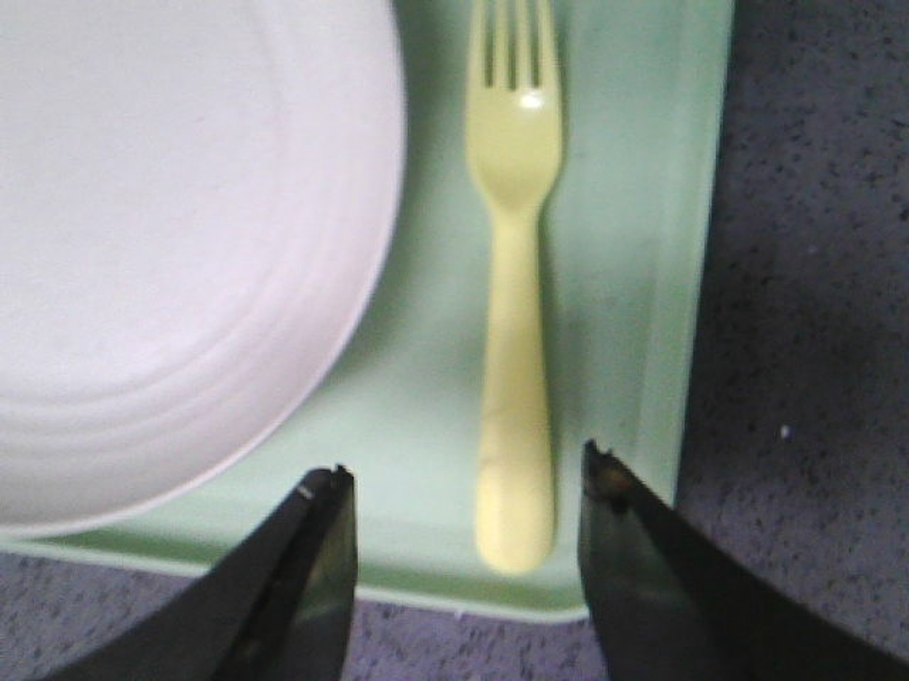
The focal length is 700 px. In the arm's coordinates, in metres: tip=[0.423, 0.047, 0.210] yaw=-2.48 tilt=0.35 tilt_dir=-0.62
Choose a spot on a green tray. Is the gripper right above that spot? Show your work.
Green tray: pixel (392, 414)
Going straight down, the gripper lands at: (495, 425)
Gap right in the picture ~ -0.031 m
Gap up in the picture ~ 0.003 m
Picture right, in the arm's axes = (cos(yaw), sin(yaw)) = (cos(-2.48), sin(-2.48)) = (-0.789, -0.614)
Picture up, in the arm's axes = (-sin(yaw), cos(yaw)) = (0.614, -0.789)
Move = gap right * picture right + gap up * picture up = -0.031 * (-0.789, -0.614) + 0.003 * (0.614, -0.789) = (0.026, 0.017) m
New position = tip + move = (0.423, 0.047) + (0.026, 0.017) = (0.449, 0.064) m
Distance to move = sqrt(0.026**2 + 0.017**2) = 0.031 m
Lined up (within 0.02 m)? 0.031 >= 0.02, so no
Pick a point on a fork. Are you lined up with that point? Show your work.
Fork: pixel (513, 64)
Going straight down, the gripper lands at: (495, 425)
Gap right in the picture ~ 0.008 m
Gap up in the picture ~ 0.101 m
Picture right, in the arm's axes = (cos(yaw), sin(yaw)) = (cos(-2.48), sin(-2.48)) = (-0.789, -0.614)
Picture up, in the arm's axes = (-sin(yaw), cos(yaw)) = (0.614, -0.789)
Move = gap right * picture right + gap up * picture up = 0.008 * (-0.789, -0.614) + 0.101 * (0.614, -0.789) = (0.056, -0.085) m
New position = tip + move = (0.423, 0.047) + (0.056, -0.085) = (0.479, -0.038) m
Distance to move = sqrt(0.056**2 + (-0.085)**2) = 0.102 m
Lined up (within 0.02 m)? 0.102 >= 0.02, so no
